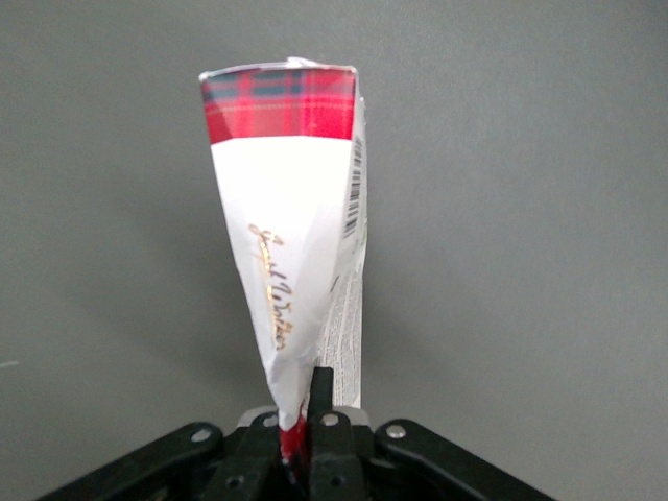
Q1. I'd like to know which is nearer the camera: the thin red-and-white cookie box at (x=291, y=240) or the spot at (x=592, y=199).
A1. thin red-and-white cookie box at (x=291, y=240)

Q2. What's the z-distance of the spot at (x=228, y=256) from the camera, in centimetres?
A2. 28.4

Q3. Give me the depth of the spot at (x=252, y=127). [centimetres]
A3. 9.8

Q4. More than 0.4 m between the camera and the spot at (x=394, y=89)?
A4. Nope

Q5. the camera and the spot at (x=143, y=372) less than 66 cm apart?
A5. Yep

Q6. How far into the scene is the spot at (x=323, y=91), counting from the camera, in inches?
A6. 3.7

